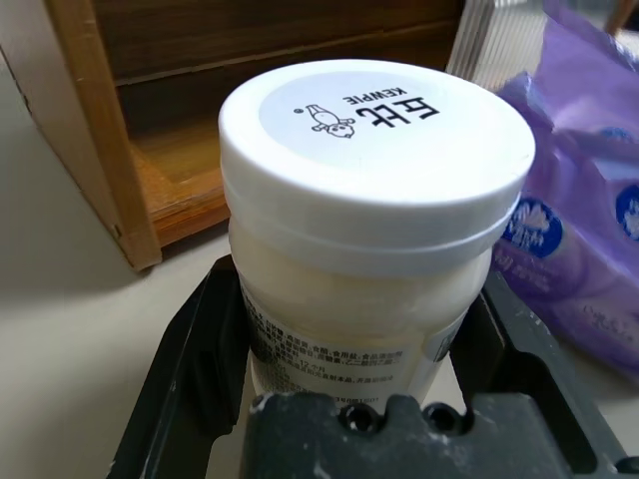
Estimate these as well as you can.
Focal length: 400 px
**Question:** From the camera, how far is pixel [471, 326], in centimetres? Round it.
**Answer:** 8 centimetres

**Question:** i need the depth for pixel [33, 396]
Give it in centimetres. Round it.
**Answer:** 11 centimetres

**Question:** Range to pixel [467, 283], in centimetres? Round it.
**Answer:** 7 centimetres

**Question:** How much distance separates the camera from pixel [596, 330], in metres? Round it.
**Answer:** 0.13 metres

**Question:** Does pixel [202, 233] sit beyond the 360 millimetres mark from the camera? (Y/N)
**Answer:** N

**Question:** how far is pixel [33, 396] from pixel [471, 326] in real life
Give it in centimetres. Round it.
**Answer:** 12 centimetres

